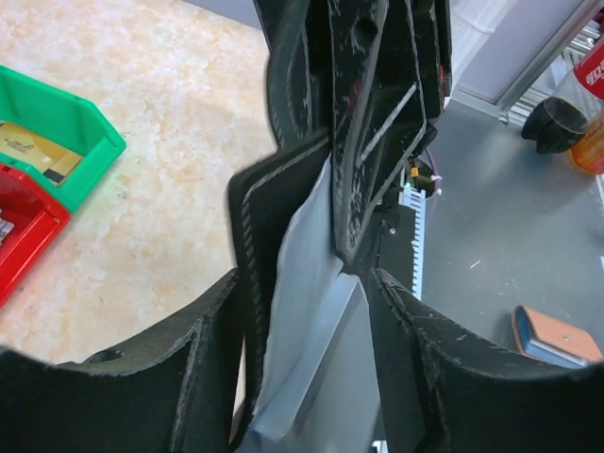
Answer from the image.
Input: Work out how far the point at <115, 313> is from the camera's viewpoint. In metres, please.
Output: ~0.441 m.
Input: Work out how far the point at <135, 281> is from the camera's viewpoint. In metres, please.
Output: ~0.466 m.
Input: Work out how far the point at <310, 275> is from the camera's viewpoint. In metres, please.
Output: ~0.133 m.
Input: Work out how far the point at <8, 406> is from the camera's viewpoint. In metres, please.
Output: ~0.035 m.
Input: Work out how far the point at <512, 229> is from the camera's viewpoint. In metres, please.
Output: ~0.674 m.
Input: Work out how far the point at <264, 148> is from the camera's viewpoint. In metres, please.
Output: ~0.626 m.
